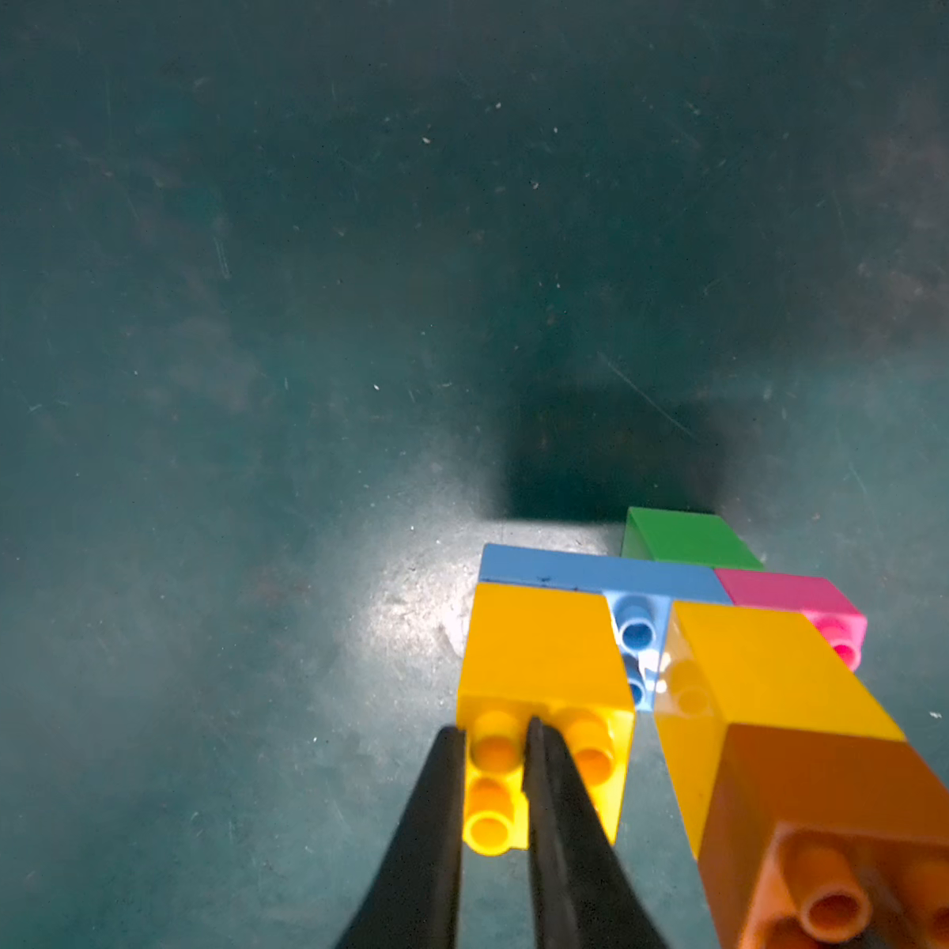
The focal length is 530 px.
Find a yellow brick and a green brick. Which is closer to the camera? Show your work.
Yellow brick: pixel (541, 647), depth ≈ 10.3 cm
Green brick: pixel (662, 535), depth ≈ 15.4 cm
Compare the depths: 10.3 < 15.4
Closer to the camera: yellow brick
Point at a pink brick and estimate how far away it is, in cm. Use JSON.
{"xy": [762, 591], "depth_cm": 12.7}
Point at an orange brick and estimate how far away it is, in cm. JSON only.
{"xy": [841, 841], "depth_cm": 7.2}
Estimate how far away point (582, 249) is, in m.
0.16
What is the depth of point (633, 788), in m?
0.21
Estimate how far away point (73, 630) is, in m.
0.20
